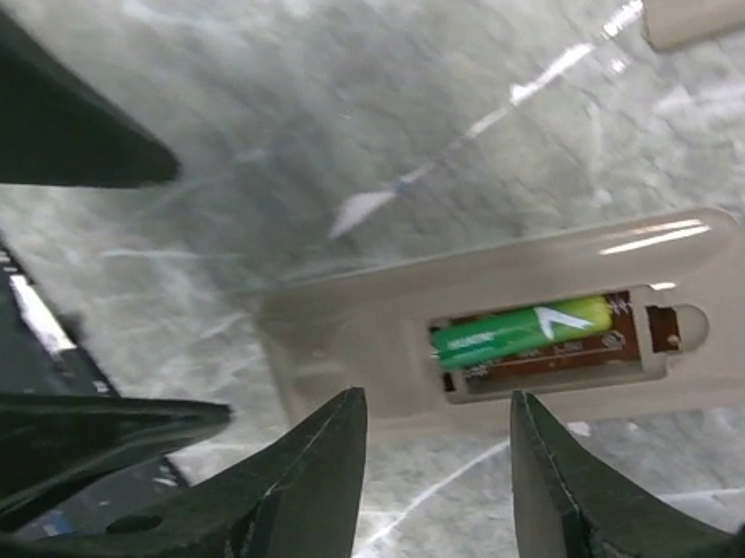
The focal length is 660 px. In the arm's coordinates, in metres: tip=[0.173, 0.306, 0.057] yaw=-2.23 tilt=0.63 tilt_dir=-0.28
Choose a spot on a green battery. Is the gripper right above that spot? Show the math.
Green battery: pixel (474, 342)
Going straight down, the gripper lands at: (462, 373)
Gap right in the picture ≈ 0.004 m
Gap up in the picture ≈ 0.011 m
Picture right, in the arm's axes = (cos(yaw), sin(yaw)) = (cos(-2.23), sin(-2.23)) = (-0.612, -0.790)
Picture up, in the arm's axes = (-sin(yaw), cos(yaw)) = (0.790, -0.612)
Move = gap right × picture right + gap up × picture up = 0.004 × (-0.612, -0.790) + 0.011 × (0.790, -0.612) = (0.006, -0.010) m
Goal = tip + move = (0.173, 0.306) + (0.006, -0.010) = (0.179, 0.296) m
Length of the move = √(0.006² + (-0.010)²) = 0.012 m
Lined up (within 0.02 m)? 0.012 < 0.02, so yes
